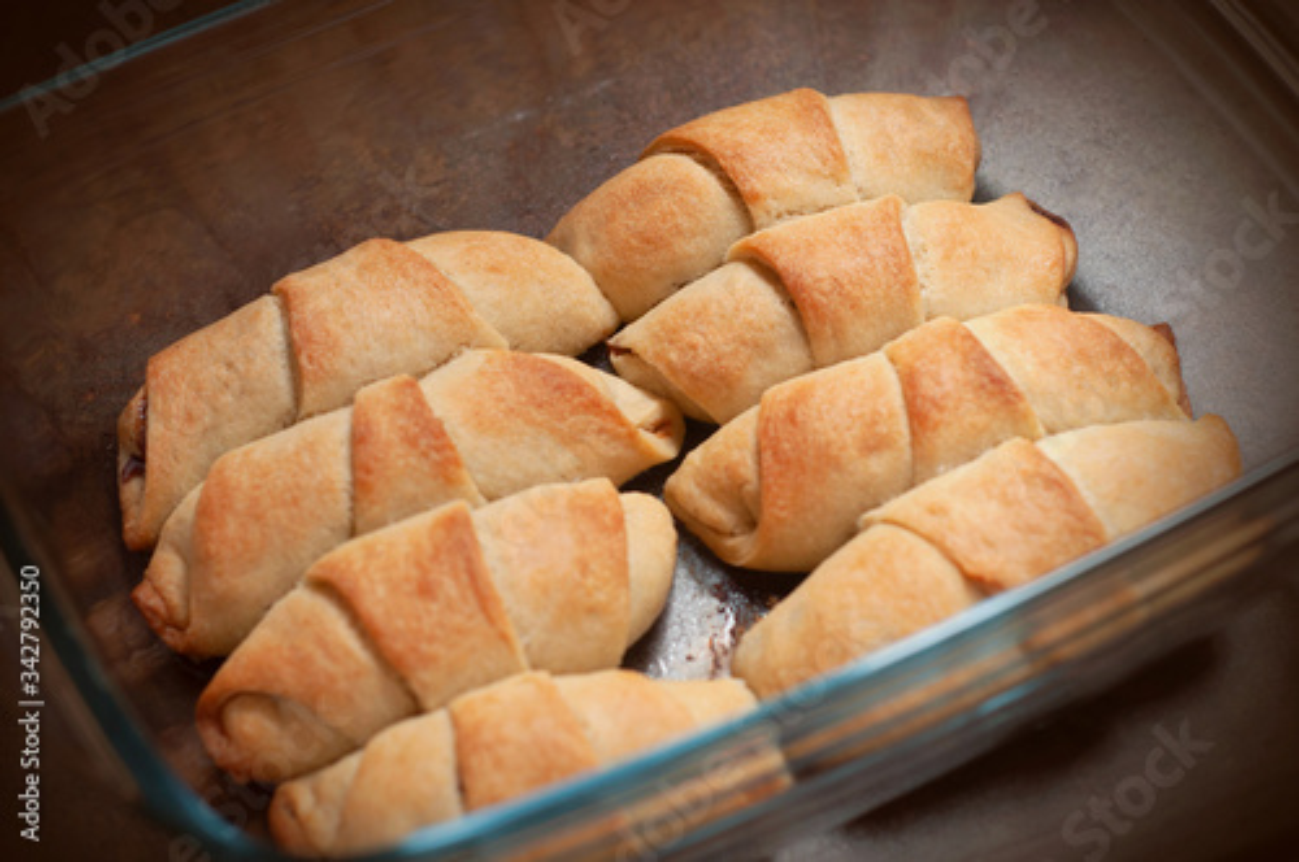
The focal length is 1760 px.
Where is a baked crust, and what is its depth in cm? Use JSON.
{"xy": [388, 476], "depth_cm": 29.7}
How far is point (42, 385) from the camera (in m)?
0.332
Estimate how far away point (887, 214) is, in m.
0.318
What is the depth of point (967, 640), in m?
0.265
